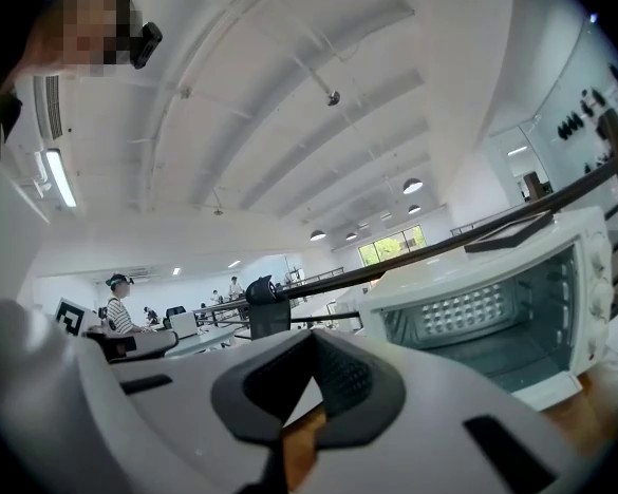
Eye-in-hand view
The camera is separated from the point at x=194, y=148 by 2.26 metres.
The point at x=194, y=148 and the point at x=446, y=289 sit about 3.57 metres from each other.
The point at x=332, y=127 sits 2.87 metres from the camera.
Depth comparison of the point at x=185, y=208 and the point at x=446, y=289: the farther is the point at x=185, y=208.
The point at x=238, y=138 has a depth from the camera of 2.44 metres.
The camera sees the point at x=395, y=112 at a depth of 2.53 metres.
